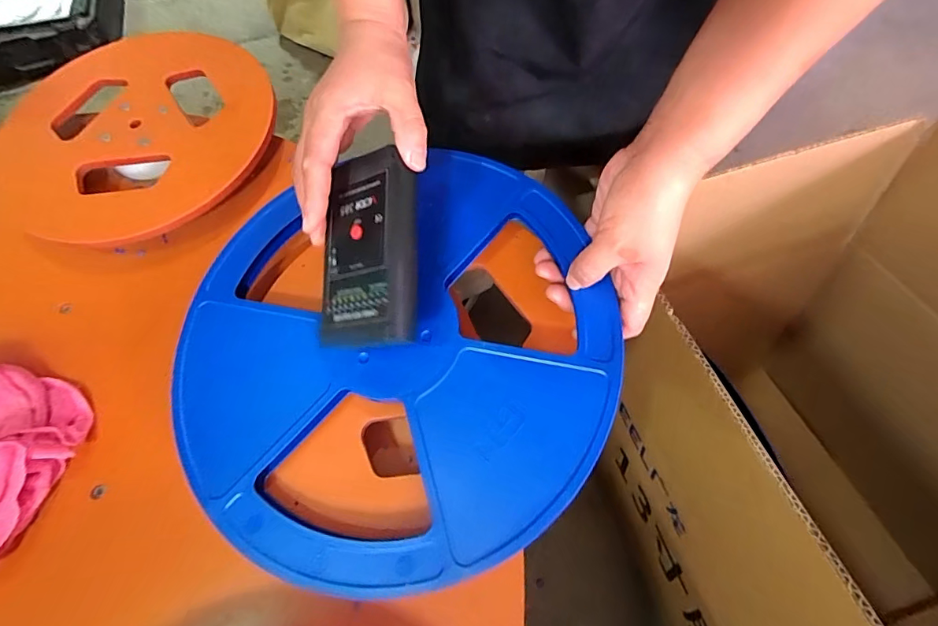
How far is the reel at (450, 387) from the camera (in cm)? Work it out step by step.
Edges: (173, 366), (624, 366)
Physical size ≈ 32.8 cm
Apparent size = 624 - 173 = 451 px
Focal length ≈ 470 px
Depth = focal length × physical size / apparent size = 470 × 32.8 / 451 = 34.2 cm
